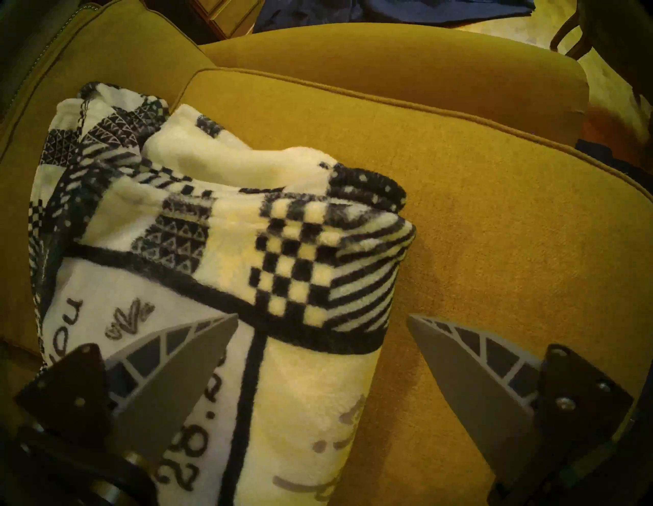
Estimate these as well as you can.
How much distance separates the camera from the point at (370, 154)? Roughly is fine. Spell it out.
Twenty-two centimetres.
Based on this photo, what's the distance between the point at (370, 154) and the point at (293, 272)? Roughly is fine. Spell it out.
Fourteen centimetres.
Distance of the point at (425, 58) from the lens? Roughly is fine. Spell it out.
Twenty-eight centimetres.
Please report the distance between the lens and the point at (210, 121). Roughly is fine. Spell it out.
Twenty-five centimetres.
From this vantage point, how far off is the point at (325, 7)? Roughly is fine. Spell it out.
One hundred twenty-four centimetres.
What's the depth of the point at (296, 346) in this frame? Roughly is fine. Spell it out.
Thirteen centimetres.
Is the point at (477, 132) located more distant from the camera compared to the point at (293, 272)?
Yes.
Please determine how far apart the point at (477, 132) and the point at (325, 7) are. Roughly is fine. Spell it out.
One hundred sixty-nine centimetres.
